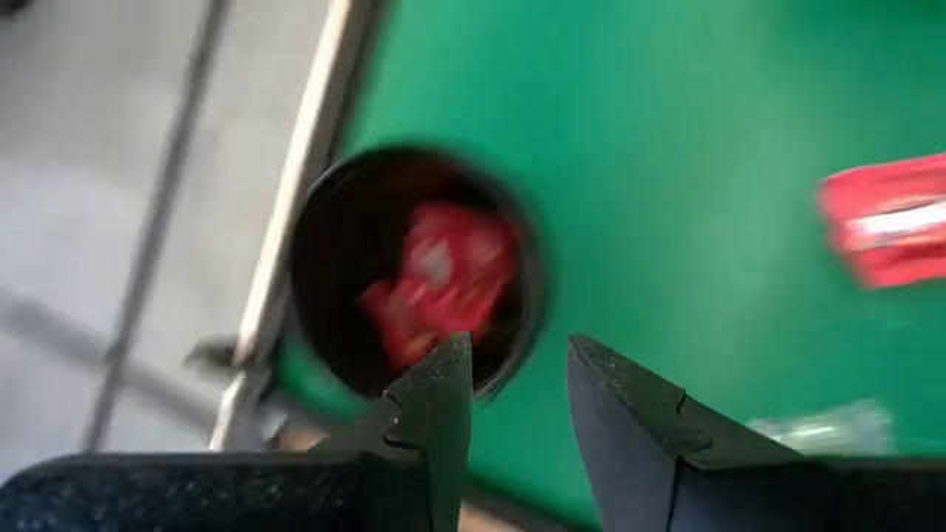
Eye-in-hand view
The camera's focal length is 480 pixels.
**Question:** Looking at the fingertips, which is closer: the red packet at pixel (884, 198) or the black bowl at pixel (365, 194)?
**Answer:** black bowl

